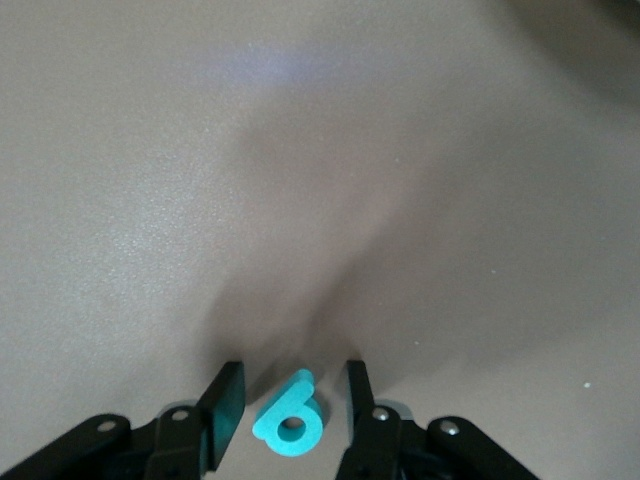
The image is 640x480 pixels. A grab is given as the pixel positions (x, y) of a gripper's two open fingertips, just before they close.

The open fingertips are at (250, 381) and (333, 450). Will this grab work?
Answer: Yes

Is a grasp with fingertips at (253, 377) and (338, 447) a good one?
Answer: Yes

